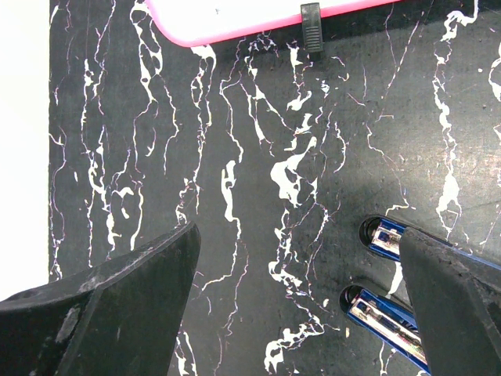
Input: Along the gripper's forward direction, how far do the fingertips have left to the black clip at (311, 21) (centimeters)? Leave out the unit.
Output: 14.8
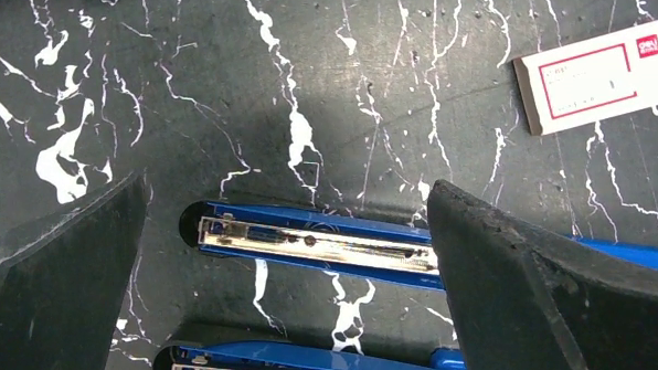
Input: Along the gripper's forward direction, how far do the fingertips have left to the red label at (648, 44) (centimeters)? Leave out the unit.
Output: 9.0
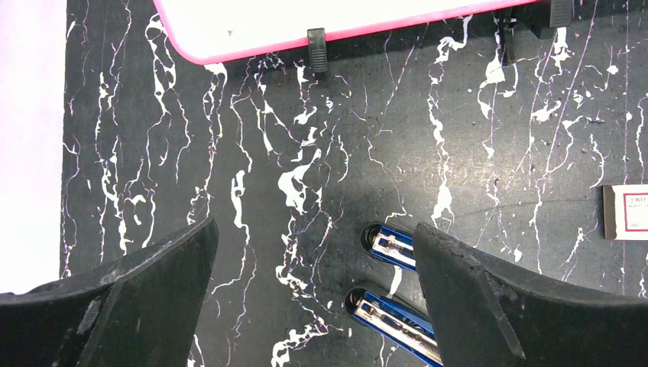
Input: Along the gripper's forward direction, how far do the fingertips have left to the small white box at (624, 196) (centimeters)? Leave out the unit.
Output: 5.8
